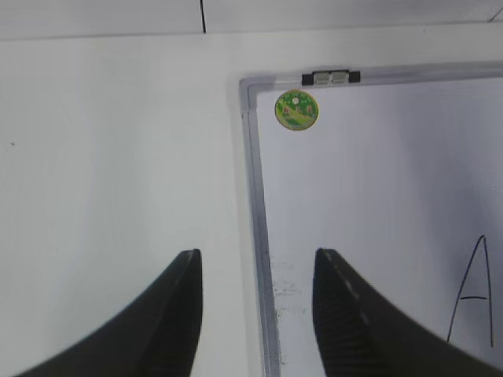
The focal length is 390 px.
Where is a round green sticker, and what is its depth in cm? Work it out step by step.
Position in the image: (296, 108)
Opposite edges: (275, 110), (318, 110)
Apparent size = 318 - 275 = 43 px
True size ≈ 5.4 cm
Distance = focal length * true size / apparent size = 390 * 5.4 / 43 = 49.0 cm
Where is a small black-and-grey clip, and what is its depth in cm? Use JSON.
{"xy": [330, 77], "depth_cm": 48.7}
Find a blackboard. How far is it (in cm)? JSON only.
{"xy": [369, 189], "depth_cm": 45.6}
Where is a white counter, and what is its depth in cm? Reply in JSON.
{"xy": [119, 157], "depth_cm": 45.9}
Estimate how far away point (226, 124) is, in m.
0.476
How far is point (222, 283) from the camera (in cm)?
42.7
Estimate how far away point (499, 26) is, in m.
0.527
